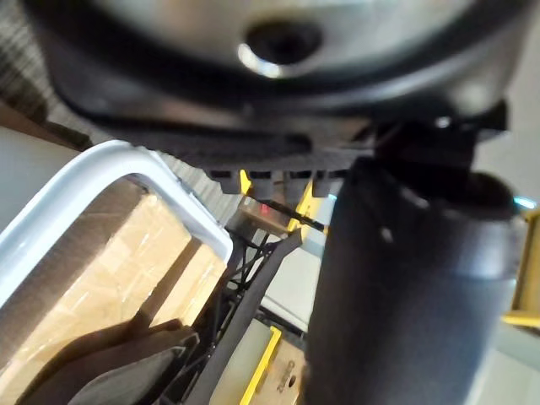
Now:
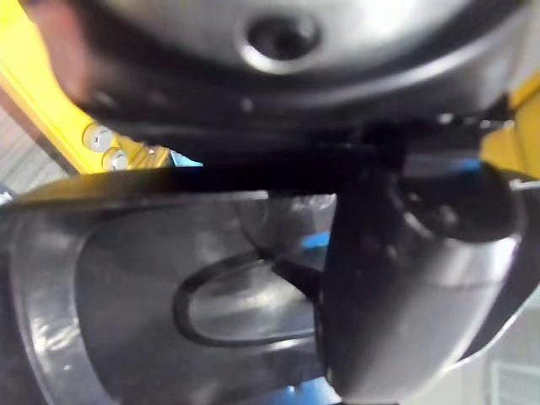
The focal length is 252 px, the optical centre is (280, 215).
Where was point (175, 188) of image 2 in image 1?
moved
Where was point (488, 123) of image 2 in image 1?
on the gripper
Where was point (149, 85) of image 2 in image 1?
on the gripper
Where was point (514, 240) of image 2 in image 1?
on the gripper
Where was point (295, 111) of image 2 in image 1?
on the gripper
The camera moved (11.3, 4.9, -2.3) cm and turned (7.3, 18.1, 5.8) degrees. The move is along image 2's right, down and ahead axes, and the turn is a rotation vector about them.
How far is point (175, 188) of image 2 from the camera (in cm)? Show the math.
Same point in image 1: it moved, so can't triangulate
Depth by eye ≈ 7.4 cm
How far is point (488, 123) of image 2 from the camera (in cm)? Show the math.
Same point in image 1: it moves with the camera, so can't triangulate
Depth by eye ≈ 5.8 cm
